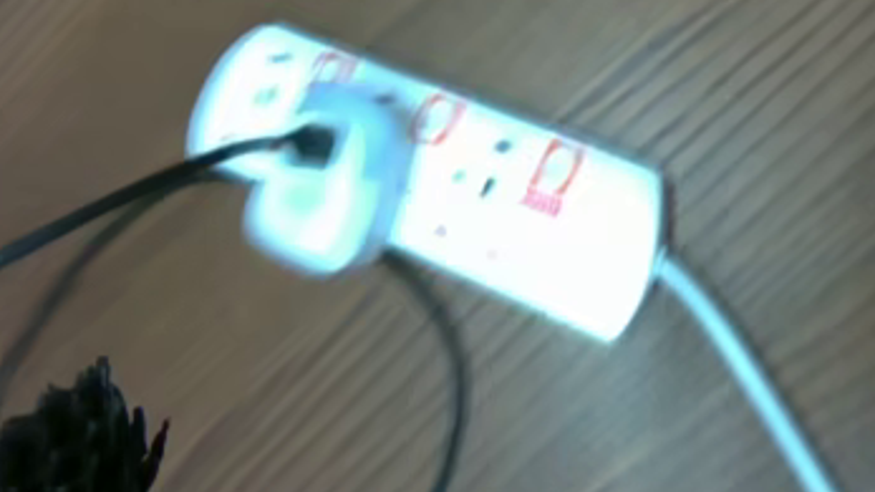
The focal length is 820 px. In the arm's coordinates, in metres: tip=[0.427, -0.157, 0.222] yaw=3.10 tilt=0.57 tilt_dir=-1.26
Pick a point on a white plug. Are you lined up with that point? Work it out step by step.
White plug: pixel (324, 205)
Where the gripper would land: (690, 282)
Offset right in the picture ≈ -0.131 m
Offset up in the picture ≈ 0.028 m
Picture right, in the arm's axes = (cos(yaw), sin(yaw)) = (cos(3.10), sin(3.10)) = (-0.999, 0.042)
Picture up, in the arm's axes = (-sin(yaw), cos(yaw)) = (-0.042, -0.999)
Move = offset right * picture right + offset up * picture up = -0.131 * (-0.999, 0.042) + 0.028 * (-0.042, -0.999) = (0.130, -0.033) m
Goal = tip + move = (0.427, -0.157) + (0.130, -0.033) = (0.557, -0.190) m
Distance to move = sqrt(0.130^2 + (-0.033)^2) = 0.134 m
Lined up (within 0.02 m)? 0.134 >= 0.02, so no
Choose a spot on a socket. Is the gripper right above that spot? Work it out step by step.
Socket: pixel (530, 210)
Where the gripper would land: (690, 282)
Offset right in the picture ≈ -0.059 m
Offset up in the picture ≈ 0.027 m
Picture right, in the arm's axes = (cos(yaw), sin(yaw)) = (cos(3.10), sin(3.10)) = (-0.999, 0.042)
Picture up, in the arm's axes = (-sin(yaw), cos(yaw)) = (-0.042, -0.999)
Move = offset right * picture right + offset up * picture up = -0.059 * (-0.999, 0.042) + 0.027 * (-0.042, -0.999) = (0.058, -0.029) m
Goal = tip + move = (0.427, -0.157) + (0.058, -0.029) = (0.485, -0.186) m
Distance to move = sqrt(0.058^2 + (-0.029)^2) = 0.065 m
Lined up (within 0.02 m)? 0.065 >= 0.02, so no
